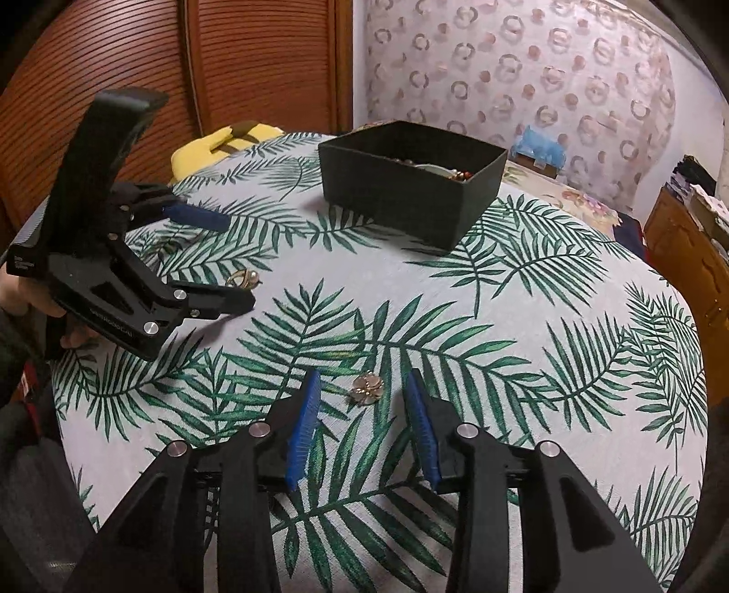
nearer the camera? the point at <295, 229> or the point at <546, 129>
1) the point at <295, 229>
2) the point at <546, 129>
1
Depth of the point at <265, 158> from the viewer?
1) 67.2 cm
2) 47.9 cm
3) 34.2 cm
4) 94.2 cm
3
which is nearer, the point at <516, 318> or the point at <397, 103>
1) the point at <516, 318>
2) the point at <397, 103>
1
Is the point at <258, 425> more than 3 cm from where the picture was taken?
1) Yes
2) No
1
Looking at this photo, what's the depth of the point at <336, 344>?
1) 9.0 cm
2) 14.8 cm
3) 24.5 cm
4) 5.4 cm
2
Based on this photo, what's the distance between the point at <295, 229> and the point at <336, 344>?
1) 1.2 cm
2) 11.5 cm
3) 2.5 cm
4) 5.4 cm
2
